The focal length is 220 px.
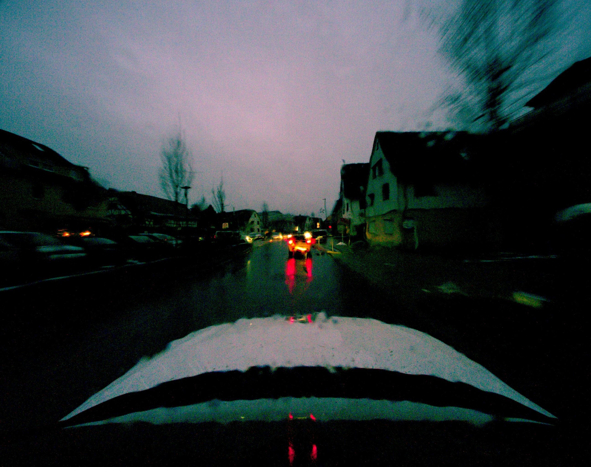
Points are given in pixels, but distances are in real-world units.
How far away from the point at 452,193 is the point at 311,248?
35.3ft

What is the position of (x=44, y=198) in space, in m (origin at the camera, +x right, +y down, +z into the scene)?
(-22.17, -2.91, 19.23)

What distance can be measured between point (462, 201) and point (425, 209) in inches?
106

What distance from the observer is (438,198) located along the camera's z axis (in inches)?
620

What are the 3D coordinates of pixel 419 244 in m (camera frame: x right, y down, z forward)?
(8.52, 0.86, 15.71)

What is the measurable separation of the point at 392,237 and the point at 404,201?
3.00 metres

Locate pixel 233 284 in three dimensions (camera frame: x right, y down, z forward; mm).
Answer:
(-2026, 1591, 6765)

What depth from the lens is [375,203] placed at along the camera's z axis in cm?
2072

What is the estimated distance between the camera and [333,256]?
13.4m

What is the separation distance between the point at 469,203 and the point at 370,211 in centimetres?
815

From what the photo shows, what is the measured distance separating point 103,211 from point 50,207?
6.15 m

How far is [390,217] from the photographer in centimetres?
1709

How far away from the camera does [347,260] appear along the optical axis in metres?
11.2

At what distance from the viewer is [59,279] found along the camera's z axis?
4.93 meters

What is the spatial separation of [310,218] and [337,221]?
809 cm

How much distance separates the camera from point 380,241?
64.9ft

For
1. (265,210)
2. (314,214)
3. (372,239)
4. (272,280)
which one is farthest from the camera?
(314,214)

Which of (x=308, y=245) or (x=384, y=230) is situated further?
(x=384, y=230)

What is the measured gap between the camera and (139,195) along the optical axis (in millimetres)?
46582

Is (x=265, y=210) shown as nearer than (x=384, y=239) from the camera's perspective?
No

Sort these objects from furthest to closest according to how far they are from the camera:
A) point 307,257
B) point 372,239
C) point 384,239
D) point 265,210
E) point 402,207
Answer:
point 265,210 > point 372,239 > point 384,239 > point 402,207 > point 307,257

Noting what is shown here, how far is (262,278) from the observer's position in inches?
299
